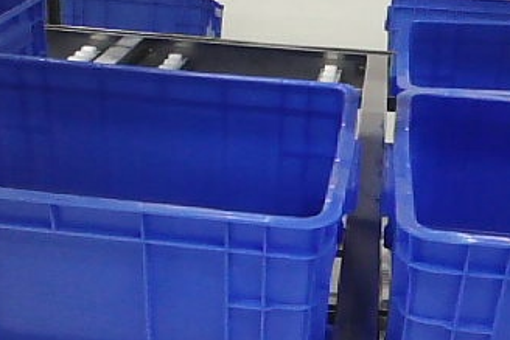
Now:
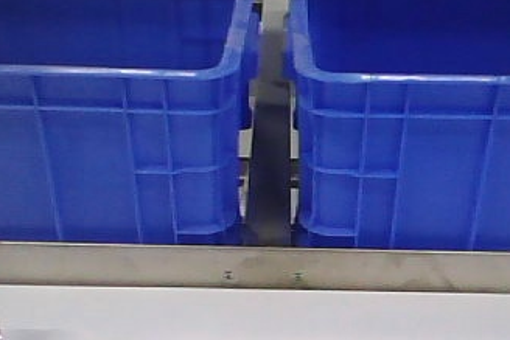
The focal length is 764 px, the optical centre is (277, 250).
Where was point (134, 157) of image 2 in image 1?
[229, 292]
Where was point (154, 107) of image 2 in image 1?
[254, 248]
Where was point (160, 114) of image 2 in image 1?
[260, 255]
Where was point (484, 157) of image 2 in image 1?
out of view
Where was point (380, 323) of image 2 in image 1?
out of view
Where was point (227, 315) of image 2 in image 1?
out of view
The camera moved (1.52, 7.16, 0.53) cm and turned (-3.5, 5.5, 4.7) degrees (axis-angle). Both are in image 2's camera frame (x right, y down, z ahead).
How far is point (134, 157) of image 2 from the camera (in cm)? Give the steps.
Match in image 1: (229, 292)
Lens distortion: small
Without the rotation = (229, 292) rotated by (3.5, -5.5, -4.7) degrees = (157, 252)
Parallax in y = 252 - 157 = 95 px
Pixels from centre = 252 - 250 = 2 px
Depth = (focal length * move down - pixels from centre * move ahead) / parallax = (764 * 7.16 - 2 * 0.53) / 95 = (5470.24 - 1.06) / 95 = 5469.18 / 95 = 57.6 cm
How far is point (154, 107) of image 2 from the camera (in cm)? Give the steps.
Match in image 1: (254, 248)
Lens distortion: small
Without the rotation = (254, 248) rotated by (3.5, -5.5, -4.7) degrees = (178, 206)
Parallax in y = 206 - 107 = 99 px
Pixels from centre = 206 - 250 = -44 px
Depth = (focal length * move down - pixels from centre * move ahead) / parallax = (764 * 7.16 - (-44) * 0.53) / 99 = (5470.24 - (-23.32)) / 99 = 5493.56 / 99 = 55.5 cm
